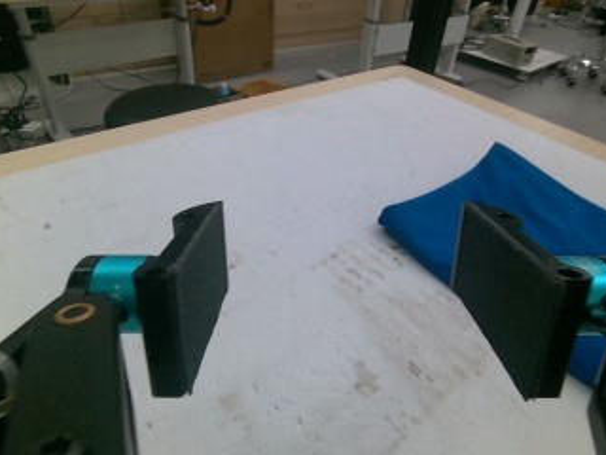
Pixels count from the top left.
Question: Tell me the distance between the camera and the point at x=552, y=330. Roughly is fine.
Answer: about 7cm

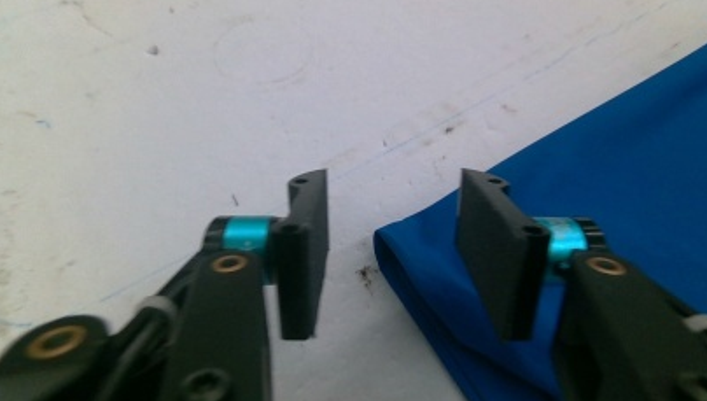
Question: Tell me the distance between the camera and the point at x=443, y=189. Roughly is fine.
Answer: about 15cm

